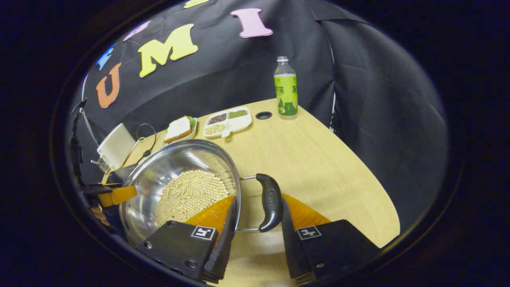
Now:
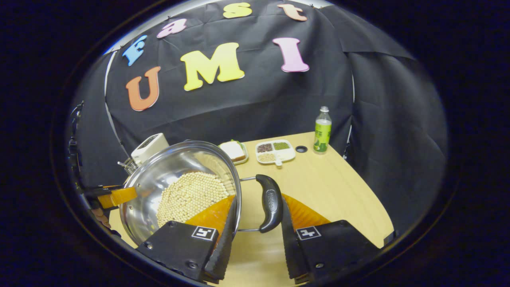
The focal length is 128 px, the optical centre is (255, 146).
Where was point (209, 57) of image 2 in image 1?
[163, 41]
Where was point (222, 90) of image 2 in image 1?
[175, 68]
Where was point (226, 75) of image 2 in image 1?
[179, 53]
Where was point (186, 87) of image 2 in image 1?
[141, 74]
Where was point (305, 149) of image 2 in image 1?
[269, 115]
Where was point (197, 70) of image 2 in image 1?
[151, 56]
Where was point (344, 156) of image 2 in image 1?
[330, 128]
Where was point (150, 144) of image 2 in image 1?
[109, 136]
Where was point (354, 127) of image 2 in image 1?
[338, 95]
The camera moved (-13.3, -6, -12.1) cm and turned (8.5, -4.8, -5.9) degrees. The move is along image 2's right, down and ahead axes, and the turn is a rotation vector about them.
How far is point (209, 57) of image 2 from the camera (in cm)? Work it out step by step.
Match in image 1: (163, 41)
Lens distortion: too large to triangulate
Depth ≈ 55.0 cm
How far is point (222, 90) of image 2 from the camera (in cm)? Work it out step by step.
Match in image 1: (175, 68)
Lens distortion: too large to triangulate
Depth ≈ 65.7 cm
